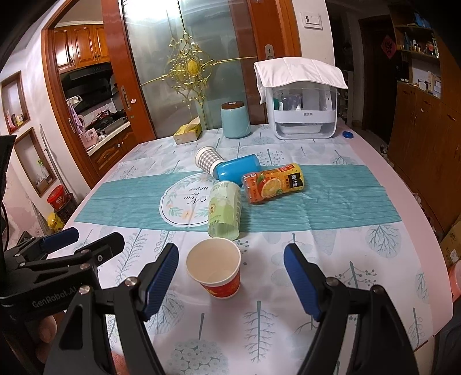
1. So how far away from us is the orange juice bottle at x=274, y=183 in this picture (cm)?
The camera is 34.6 centimetres from the orange juice bottle at x=274, y=183.
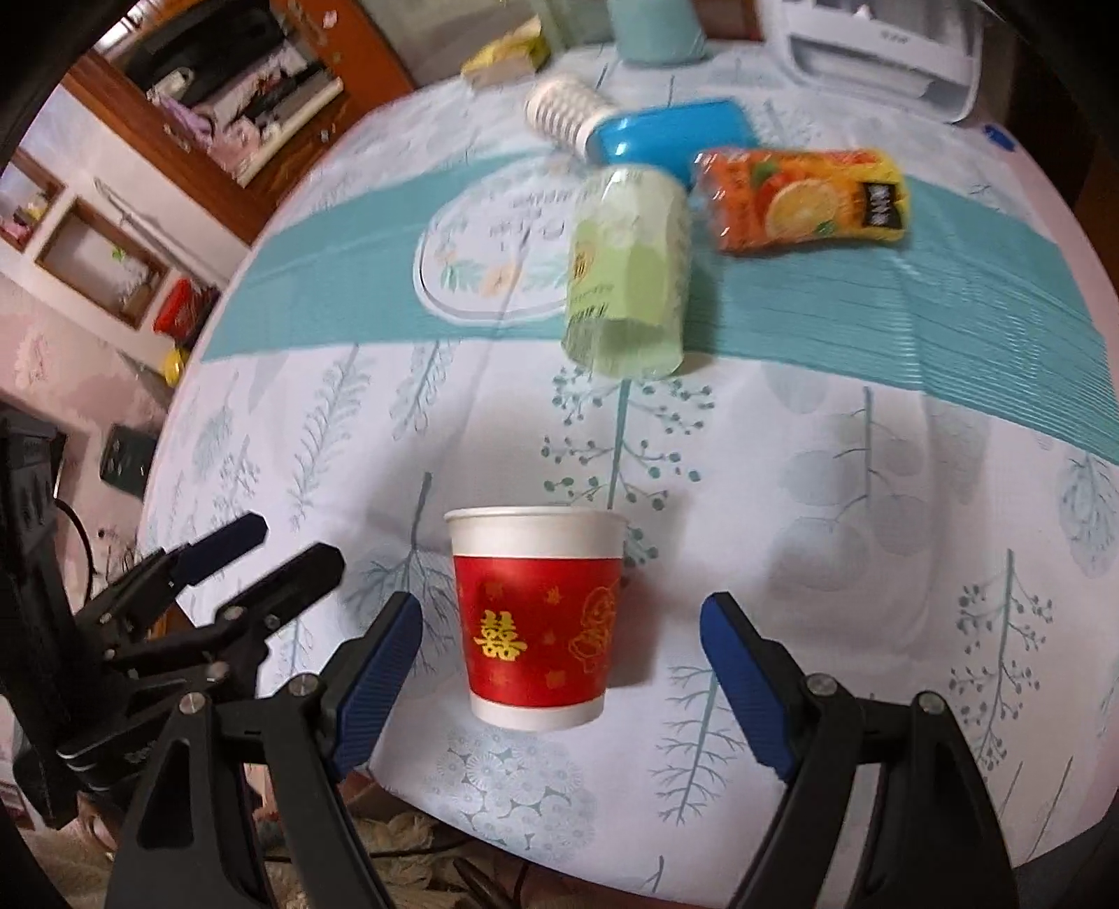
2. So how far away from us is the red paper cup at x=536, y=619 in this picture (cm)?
The camera is 13.0 centimetres from the red paper cup at x=536, y=619.
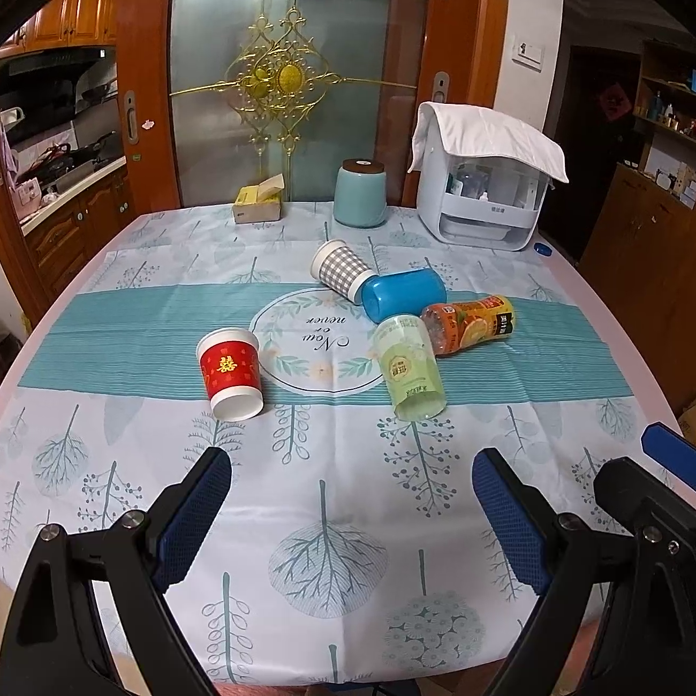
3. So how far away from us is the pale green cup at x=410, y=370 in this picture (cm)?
The camera is 32.1 centimetres from the pale green cup at x=410, y=370.
